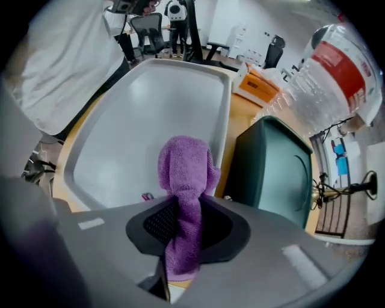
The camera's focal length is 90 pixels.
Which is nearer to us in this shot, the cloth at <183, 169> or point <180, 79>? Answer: the cloth at <183, 169>
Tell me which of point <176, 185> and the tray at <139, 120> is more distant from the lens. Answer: the tray at <139, 120>
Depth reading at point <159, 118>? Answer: about 6.0 inches
